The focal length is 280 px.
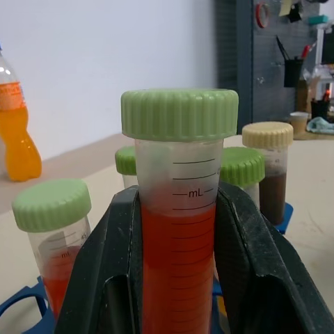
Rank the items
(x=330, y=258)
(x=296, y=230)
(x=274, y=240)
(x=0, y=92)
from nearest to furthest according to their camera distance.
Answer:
(x=274, y=240) < (x=330, y=258) < (x=296, y=230) < (x=0, y=92)

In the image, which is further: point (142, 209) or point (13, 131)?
point (13, 131)

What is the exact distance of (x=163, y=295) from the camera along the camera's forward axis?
9.0 cm

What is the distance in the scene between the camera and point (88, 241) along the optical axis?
0.067 m

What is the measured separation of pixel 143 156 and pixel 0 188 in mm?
495

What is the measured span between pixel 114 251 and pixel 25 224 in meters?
0.076

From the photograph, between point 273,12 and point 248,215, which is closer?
point 248,215

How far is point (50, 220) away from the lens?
0.378 ft

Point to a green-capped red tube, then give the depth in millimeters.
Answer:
[178, 244], 82 millimeters

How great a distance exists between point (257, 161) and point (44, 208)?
0.105 m

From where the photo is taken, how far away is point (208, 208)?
0.081m

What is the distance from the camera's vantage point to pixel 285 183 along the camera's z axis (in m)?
0.215

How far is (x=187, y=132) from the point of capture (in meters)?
0.068

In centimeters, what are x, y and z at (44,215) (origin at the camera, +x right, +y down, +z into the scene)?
(-5.2, 2.1, 11.4)

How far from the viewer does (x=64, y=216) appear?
0.386 ft

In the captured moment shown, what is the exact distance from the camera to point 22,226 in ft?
0.395

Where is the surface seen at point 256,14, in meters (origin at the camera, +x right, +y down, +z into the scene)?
(0.364, -0.622, 1.138)

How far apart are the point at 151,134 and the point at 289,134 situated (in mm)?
160
